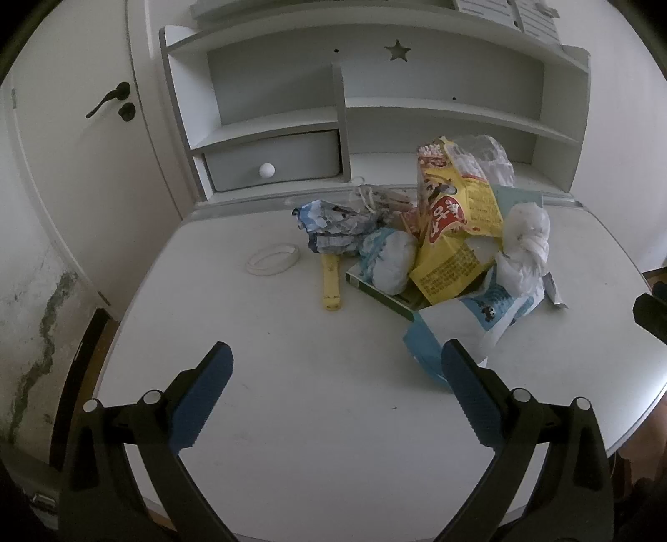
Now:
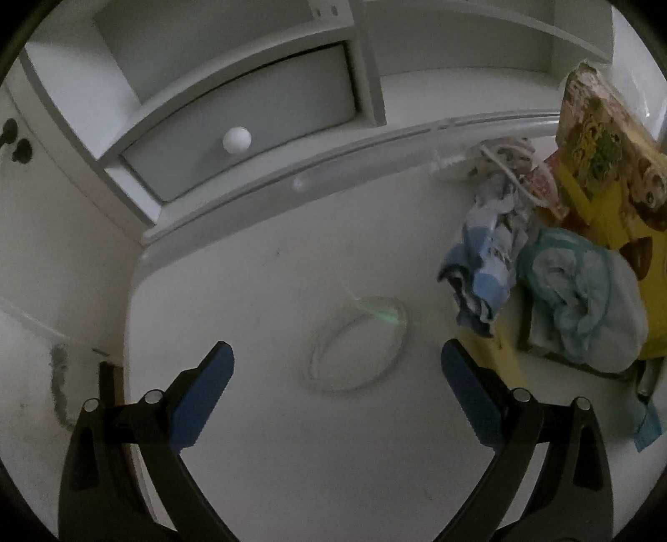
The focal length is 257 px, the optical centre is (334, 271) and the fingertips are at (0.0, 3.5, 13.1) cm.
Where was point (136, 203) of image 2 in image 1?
[202, 184]
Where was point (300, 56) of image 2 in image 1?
[311, 133]
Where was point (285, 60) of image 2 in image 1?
[304, 134]
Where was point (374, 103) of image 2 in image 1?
[345, 168]
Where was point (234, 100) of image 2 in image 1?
[272, 148]
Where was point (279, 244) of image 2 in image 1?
[264, 222]
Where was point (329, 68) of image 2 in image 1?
[324, 143]
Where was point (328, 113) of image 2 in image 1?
[320, 169]
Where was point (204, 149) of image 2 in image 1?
[249, 169]
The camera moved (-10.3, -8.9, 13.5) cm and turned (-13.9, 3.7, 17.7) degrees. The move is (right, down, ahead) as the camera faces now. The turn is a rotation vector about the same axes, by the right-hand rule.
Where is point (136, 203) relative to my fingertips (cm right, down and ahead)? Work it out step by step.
Match in image 1: (202, 184)
Lens distortion: too large to triangulate
Estimated depth: about 19.1 cm
Right of the camera: about -19.6 cm
Down from the camera: about -6.7 cm
Offset = (right, down, depth) - fingertips = (-19.6, -6.7, 19.1) - (0.0, 3.5, 13.1) = (-19.6, -10.2, 6.0) cm
If I closed now, would that point be between the fingertips? no
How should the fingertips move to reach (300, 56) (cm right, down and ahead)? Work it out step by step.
Match in image 1: (311, 133)
Lens distortion: too large to triangulate
Estimated depth: about 14.7 cm
Right of the camera: about -2.7 cm
Down from the camera: about -16.8 cm
Offset = (right, down, depth) - fingertips = (-2.7, -16.8, 14.7) - (0.0, 3.5, 13.1) = (-2.7, -20.3, 1.6) cm
If I closed now, would that point be between the fingertips? no
